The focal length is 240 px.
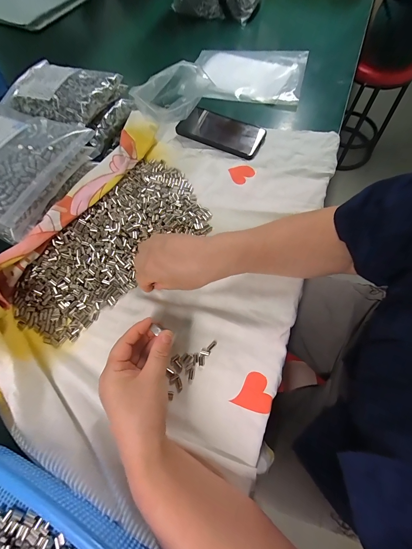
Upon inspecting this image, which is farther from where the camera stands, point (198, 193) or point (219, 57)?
point (219, 57)

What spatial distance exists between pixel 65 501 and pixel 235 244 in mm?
301

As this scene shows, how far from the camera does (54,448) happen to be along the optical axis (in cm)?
24.2

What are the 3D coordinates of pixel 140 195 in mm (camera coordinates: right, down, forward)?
(-107, -129, 394)

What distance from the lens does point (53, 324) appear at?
326 millimetres

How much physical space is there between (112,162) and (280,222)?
0.995ft

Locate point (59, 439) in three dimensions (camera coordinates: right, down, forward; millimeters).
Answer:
(-151, 171, 248)

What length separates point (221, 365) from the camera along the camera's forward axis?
0.296 metres

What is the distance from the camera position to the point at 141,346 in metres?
0.282

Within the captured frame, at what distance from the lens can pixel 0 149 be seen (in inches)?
12.64

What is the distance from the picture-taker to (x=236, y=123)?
1.530 ft

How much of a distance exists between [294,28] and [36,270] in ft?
3.344

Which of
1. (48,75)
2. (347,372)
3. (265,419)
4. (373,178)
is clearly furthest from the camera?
(373,178)

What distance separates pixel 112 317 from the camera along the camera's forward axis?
0.332 metres

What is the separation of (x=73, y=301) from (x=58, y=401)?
12.4 cm

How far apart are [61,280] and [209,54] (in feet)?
2.122

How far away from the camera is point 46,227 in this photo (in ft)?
1.093

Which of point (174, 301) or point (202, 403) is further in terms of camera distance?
point (174, 301)

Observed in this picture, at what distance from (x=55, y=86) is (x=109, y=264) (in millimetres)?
309

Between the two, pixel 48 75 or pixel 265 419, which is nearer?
pixel 265 419

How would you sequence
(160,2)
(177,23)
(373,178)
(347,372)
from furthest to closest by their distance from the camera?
(373,178)
(160,2)
(177,23)
(347,372)

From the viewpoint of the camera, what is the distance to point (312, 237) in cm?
29.3

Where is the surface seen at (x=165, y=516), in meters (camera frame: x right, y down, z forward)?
(-0.032, 0.191, 0.190)
